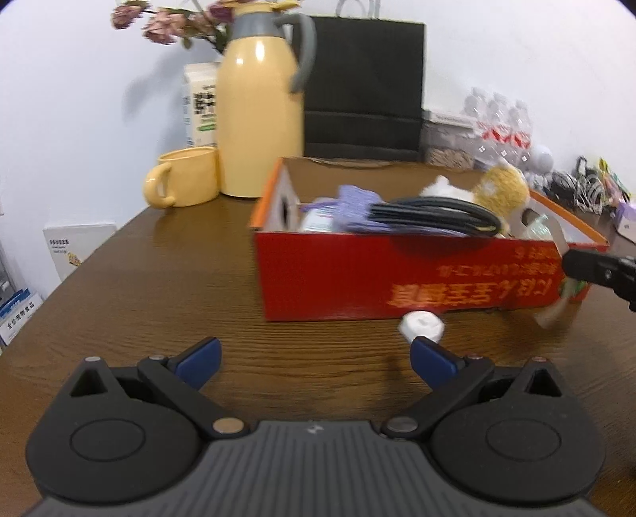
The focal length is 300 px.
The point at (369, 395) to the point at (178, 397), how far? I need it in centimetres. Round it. 12 centimetres.
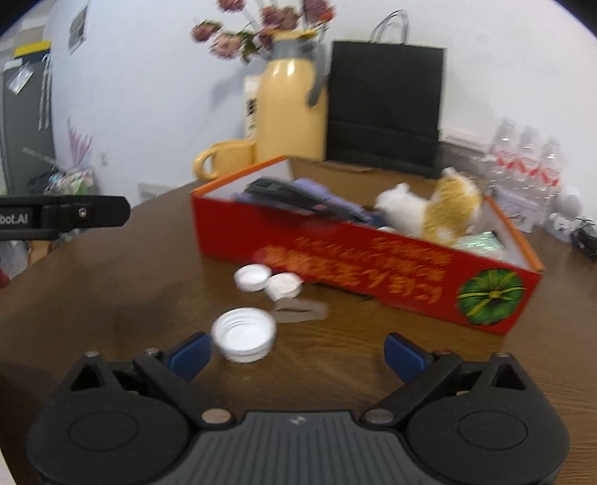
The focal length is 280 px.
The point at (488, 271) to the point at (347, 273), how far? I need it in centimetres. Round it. 12 centimetres.
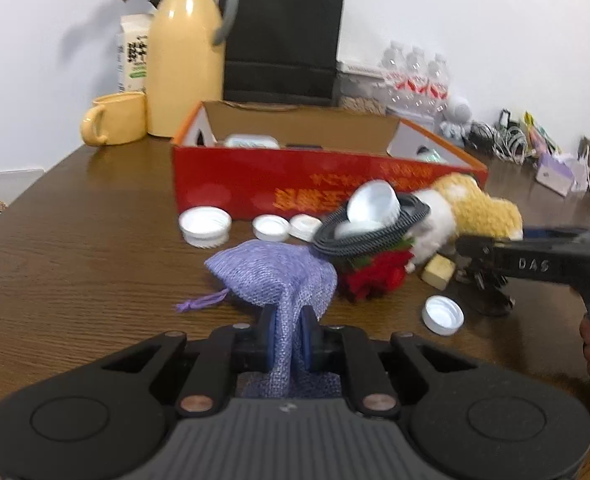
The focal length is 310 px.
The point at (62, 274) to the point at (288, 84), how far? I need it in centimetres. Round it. 54 centimetres.
